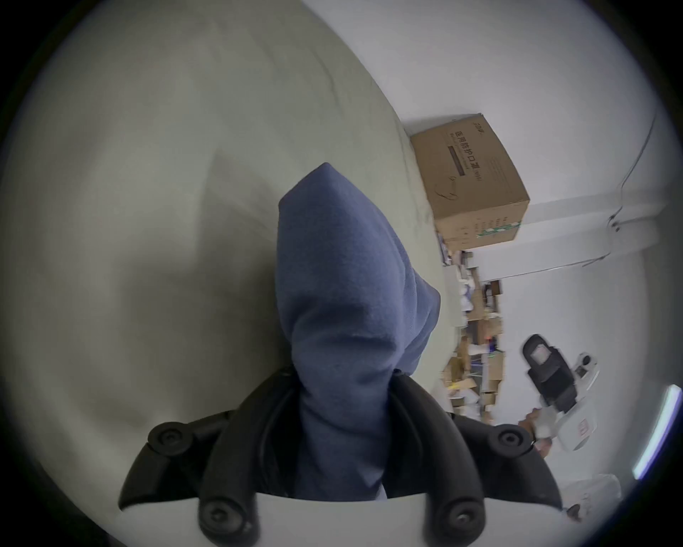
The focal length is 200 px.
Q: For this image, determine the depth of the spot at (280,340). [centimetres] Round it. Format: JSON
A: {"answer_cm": 12}
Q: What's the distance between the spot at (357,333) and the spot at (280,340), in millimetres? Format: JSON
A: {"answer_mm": 59}
